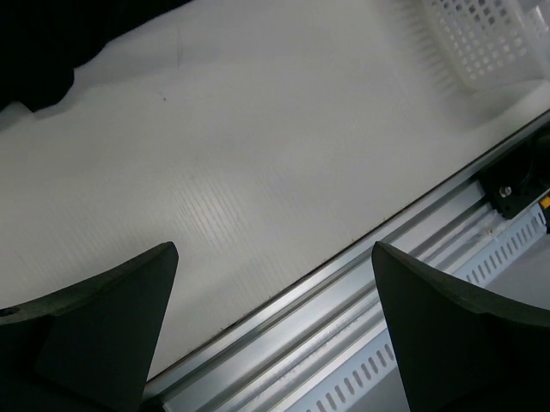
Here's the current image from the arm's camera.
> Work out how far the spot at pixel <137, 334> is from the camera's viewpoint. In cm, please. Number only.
11.0
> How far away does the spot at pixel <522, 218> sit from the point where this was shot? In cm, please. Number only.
41.9
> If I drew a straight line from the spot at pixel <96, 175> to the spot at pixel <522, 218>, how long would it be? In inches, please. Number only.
18.9
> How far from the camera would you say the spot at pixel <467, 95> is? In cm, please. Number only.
41.4
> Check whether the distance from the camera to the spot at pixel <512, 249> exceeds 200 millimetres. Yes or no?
Yes
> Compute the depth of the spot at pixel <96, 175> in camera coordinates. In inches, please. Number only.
10.7
